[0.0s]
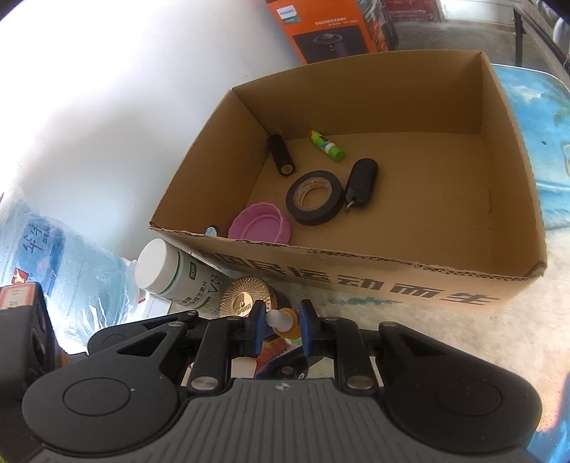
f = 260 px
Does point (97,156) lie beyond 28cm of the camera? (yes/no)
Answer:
yes
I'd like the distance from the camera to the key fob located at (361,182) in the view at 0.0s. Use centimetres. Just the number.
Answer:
27.2
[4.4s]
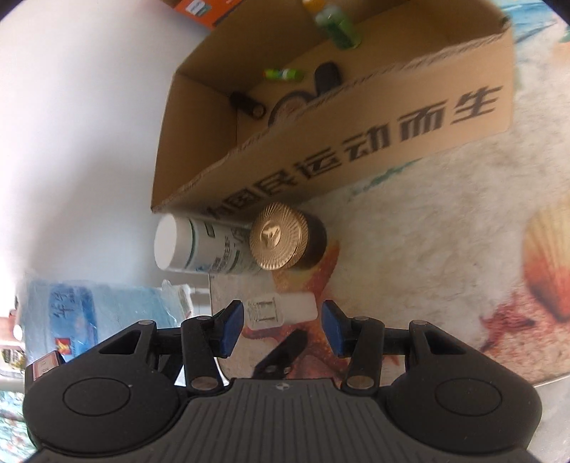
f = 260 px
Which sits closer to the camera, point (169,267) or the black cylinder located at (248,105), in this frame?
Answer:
point (169,267)
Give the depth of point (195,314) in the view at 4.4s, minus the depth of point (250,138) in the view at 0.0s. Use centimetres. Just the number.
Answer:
24.3
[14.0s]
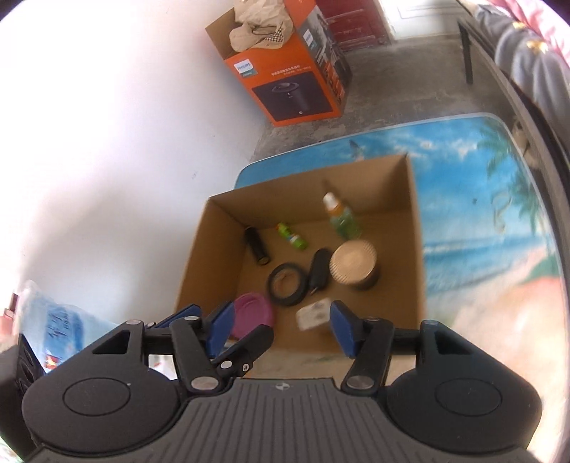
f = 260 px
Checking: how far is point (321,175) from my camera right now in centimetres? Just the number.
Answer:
33.8
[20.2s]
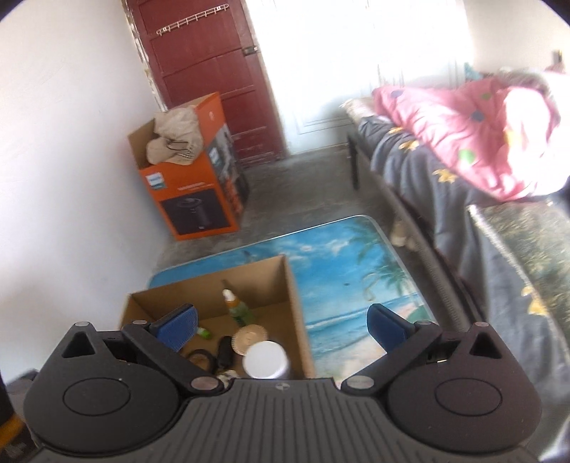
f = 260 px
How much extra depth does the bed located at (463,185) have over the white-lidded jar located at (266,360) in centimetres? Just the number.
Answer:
21.9
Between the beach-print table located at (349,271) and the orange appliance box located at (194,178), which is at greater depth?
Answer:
orange appliance box
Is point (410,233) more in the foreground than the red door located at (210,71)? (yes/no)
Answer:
yes
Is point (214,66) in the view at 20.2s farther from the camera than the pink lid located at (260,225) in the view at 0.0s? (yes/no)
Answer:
yes
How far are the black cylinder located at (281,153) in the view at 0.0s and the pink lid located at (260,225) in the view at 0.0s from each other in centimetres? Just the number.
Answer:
10.6
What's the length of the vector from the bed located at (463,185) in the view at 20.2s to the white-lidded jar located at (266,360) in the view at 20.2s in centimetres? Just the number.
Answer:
57.2
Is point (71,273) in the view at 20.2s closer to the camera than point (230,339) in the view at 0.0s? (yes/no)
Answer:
no
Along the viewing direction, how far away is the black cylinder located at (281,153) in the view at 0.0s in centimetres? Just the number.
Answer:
34.6
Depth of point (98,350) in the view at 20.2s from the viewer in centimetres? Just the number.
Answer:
6.0
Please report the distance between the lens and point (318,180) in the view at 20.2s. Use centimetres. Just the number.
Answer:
175.9
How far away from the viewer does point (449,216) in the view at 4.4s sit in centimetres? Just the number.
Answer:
17.4
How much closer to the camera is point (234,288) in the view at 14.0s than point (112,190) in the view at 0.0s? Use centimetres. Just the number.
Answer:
24.1
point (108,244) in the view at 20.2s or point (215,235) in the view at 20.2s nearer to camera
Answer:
point (108,244) in the view at 20.2s
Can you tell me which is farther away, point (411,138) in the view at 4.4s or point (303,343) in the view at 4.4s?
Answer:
point (303,343) in the view at 4.4s
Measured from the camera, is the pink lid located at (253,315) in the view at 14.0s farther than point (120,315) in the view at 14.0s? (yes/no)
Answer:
no
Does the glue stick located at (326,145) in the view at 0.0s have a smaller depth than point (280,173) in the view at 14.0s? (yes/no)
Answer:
yes
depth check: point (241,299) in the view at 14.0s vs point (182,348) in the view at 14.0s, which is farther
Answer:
point (241,299) in the view at 14.0s
